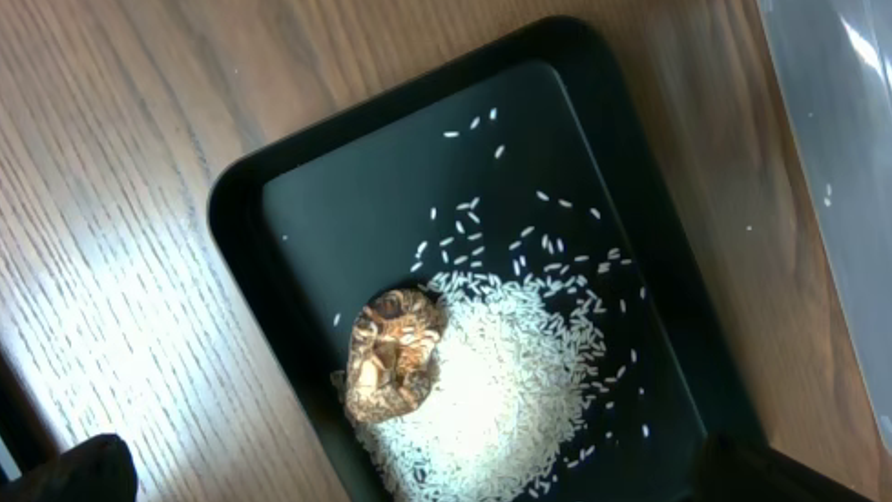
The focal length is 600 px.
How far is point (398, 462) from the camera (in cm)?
30.2
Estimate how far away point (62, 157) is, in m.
0.27
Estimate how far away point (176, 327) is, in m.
0.29
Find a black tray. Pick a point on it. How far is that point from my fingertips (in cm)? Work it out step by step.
Where the fingertips would meet: pixel (408, 463), depth ~ 9.5 cm
Black tray: pixel (323, 203), depth ~ 28.5 cm
Forward = object depth - fingertip depth = 28.5 - 9.5 = 19.0 cm
Right of the fingertips ~ -4.2 cm
Down from the fingertips ~ -5.8 cm
Straight-line distance = sqrt(forward**2 + right**2 + down**2) = sqrt(19.0**2 + (-4.2)**2 + (-5.8)**2) = 20.3 cm
